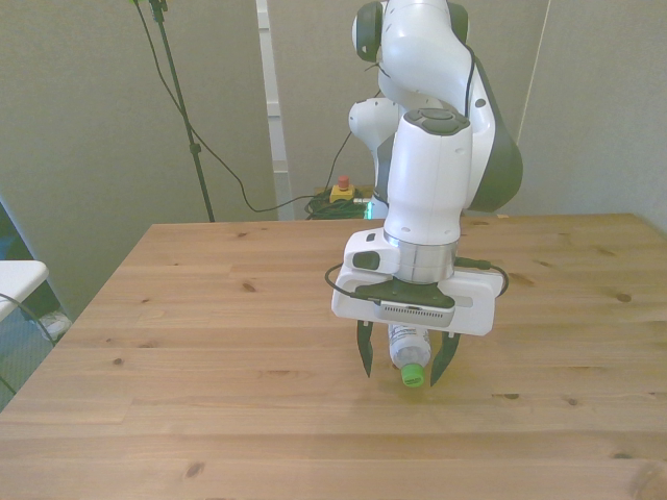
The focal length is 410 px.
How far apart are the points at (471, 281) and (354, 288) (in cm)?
13.8
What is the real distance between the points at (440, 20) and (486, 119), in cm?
17.9
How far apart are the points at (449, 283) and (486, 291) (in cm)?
4.2
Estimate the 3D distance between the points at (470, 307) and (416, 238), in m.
0.12
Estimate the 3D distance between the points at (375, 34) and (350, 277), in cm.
48.2
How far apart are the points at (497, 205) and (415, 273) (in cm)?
14.8
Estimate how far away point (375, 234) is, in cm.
50.2
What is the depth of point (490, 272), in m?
0.48
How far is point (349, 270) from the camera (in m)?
0.49
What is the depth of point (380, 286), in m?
0.50
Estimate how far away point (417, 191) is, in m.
0.42
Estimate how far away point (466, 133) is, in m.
0.41
